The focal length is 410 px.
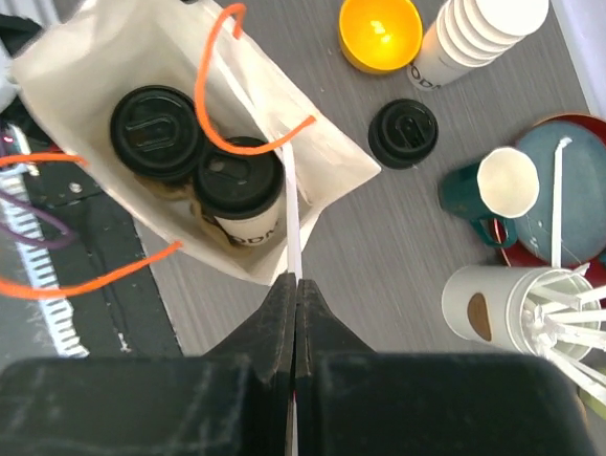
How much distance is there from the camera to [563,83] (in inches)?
25.29

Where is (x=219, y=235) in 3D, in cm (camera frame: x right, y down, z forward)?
(-9.3, 0.8, 45.5)

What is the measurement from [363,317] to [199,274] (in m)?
0.223

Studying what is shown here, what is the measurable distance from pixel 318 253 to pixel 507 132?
34.4 cm

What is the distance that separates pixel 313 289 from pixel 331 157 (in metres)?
0.193

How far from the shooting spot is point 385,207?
566 millimetres

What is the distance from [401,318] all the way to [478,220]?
0.166 metres

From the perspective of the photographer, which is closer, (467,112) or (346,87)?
(346,87)

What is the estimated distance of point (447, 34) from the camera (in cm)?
46.7

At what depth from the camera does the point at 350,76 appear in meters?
0.568

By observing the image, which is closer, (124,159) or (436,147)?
(124,159)

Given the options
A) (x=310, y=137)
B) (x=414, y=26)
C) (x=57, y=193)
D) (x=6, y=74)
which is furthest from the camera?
(x=414, y=26)

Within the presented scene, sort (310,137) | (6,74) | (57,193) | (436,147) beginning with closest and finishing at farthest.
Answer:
(310,137) → (6,74) → (57,193) → (436,147)

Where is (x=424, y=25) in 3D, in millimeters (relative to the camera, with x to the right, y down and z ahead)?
(177, -294, 597)

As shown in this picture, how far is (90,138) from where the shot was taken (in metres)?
0.347

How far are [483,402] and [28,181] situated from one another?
554 mm

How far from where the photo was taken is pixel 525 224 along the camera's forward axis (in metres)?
0.589

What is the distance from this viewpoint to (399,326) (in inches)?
22.00

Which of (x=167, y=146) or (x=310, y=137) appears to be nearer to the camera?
(x=310, y=137)

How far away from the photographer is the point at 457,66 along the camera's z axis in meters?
0.497

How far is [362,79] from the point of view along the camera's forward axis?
57.2cm

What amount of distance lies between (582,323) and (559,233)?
17.1 centimetres

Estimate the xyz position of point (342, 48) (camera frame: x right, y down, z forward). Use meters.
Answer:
(0.051, -0.231, 0.532)
